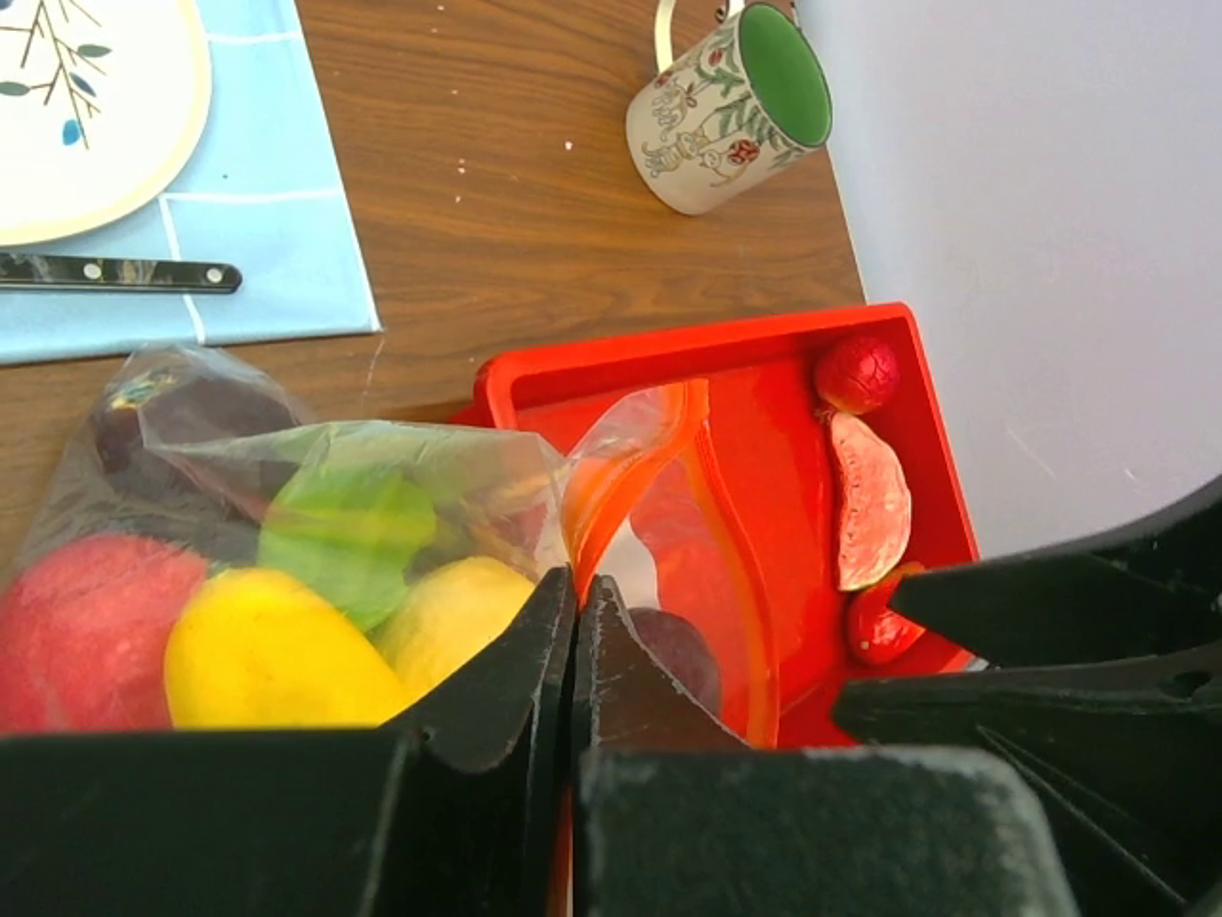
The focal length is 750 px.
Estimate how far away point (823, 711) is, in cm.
52.8
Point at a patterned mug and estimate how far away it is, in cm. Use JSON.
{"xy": [732, 113], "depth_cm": 47.8}
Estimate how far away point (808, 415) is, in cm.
62.7
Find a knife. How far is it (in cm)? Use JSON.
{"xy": [23, 272], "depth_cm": 28.4}
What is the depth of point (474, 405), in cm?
37.5
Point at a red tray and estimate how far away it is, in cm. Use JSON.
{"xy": [774, 440], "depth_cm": 58.8}
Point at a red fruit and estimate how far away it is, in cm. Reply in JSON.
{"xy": [860, 371], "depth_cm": 59.3}
